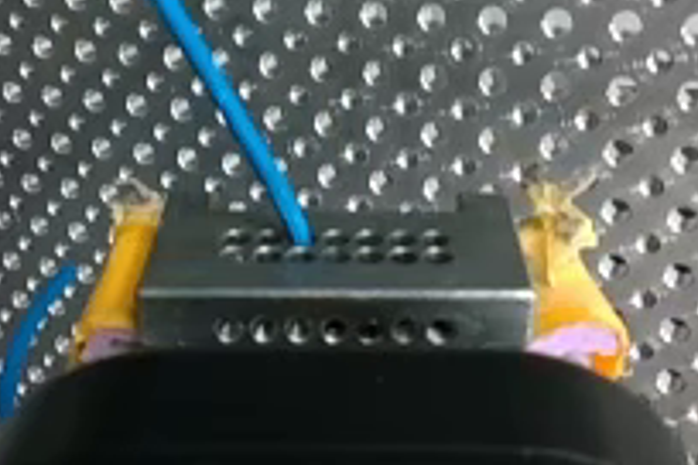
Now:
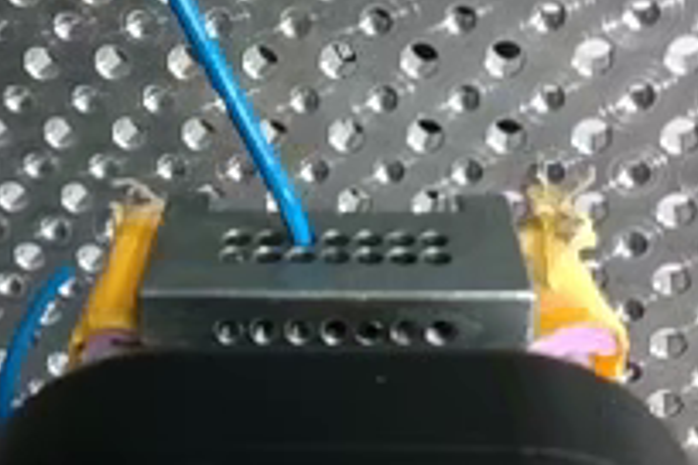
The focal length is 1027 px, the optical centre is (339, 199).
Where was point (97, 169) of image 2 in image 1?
hidden
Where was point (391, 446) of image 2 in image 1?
on the gripper
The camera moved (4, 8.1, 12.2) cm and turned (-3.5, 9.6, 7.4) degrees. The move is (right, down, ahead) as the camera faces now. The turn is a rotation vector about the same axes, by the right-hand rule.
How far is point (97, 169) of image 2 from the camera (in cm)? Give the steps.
Match in image 1: hidden, so can't triangulate
Depth by eye ~ 28.6 cm
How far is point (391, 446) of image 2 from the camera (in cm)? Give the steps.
Match in image 1: it moves with the camera, so can't triangulate
Depth by eye ~ 7.8 cm
